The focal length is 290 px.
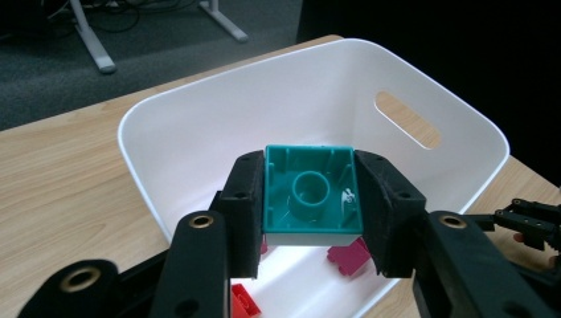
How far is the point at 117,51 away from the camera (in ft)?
4.88

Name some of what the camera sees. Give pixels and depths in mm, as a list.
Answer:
- teal brick (311,192): 103 mm

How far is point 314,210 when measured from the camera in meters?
0.09

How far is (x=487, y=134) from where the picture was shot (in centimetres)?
24.0

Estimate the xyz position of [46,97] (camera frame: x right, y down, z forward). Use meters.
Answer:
(-1.001, -0.266, 1.218)

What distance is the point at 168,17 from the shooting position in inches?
69.86

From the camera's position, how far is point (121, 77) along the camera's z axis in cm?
136.8

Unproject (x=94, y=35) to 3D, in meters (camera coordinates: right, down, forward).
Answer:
(-0.959, -0.640, 1.467)

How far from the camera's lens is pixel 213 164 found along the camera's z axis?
11.29 inches

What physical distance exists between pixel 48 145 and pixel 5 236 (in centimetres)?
11.0

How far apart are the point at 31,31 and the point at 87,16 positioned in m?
0.49

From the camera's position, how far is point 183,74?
1460mm

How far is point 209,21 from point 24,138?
1.73 metres

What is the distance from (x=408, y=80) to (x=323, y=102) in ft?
0.31

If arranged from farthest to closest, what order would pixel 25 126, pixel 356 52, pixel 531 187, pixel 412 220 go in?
pixel 531 187 > pixel 25 126 > pixel 356 52 > pixel 412 220

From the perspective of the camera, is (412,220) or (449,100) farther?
(449,100)

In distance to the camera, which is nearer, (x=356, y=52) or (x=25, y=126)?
(x=356, y=52)

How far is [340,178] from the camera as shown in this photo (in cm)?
10.6
